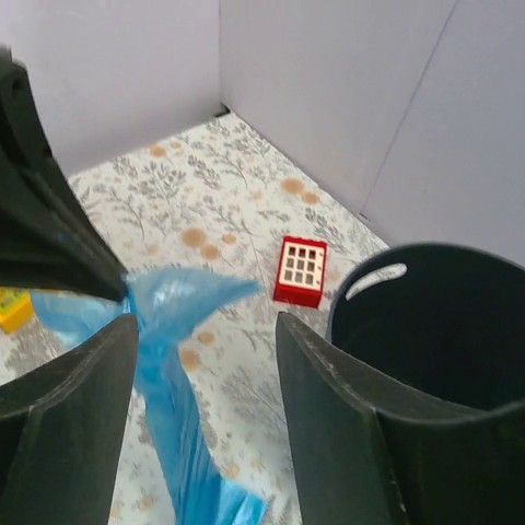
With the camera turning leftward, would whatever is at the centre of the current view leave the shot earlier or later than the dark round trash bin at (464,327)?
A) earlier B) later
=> B) later
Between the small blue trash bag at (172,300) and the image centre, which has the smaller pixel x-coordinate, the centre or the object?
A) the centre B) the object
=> B) the object
